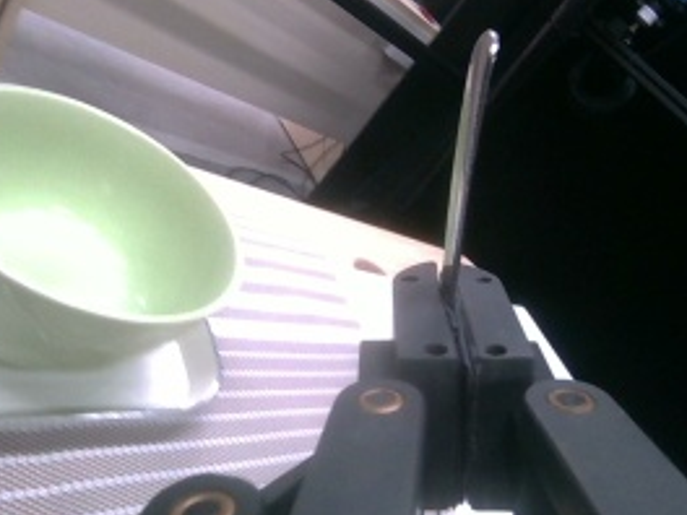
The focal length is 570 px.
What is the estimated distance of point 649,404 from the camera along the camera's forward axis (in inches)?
51.63

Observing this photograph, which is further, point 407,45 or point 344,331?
point 407,45

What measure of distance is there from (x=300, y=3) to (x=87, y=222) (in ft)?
4.733

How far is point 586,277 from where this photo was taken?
54.62 inches

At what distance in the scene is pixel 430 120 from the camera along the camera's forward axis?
4.751ft

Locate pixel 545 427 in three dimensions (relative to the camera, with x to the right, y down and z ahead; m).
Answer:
(0.023, 0.020, 0.063)

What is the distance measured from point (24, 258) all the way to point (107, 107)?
1504 mm

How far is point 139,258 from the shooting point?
28.2 centimetres

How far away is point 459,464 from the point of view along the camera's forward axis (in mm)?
80

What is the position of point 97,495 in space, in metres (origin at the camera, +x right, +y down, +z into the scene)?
(-0.091, 0.089, 0.215)

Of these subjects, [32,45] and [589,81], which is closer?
[589,81]

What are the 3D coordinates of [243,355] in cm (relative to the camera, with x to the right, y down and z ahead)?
(-5.5, 5.4, 31.7)

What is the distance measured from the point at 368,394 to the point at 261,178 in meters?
1.936

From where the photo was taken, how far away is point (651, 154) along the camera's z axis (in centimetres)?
129.7

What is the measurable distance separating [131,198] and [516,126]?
1.351 metres

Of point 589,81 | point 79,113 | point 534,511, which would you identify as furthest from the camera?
point 589,81

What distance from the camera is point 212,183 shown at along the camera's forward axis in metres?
0.446

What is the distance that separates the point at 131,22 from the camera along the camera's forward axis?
1.409 meters

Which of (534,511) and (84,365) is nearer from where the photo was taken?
(534,511)

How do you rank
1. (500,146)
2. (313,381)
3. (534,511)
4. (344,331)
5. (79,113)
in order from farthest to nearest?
(500,146), (344,331), (313,381), (79,113), (534,511)

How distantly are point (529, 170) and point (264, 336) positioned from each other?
1268 mm

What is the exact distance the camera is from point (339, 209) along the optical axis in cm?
162.5

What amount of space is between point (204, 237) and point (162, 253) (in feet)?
0.078
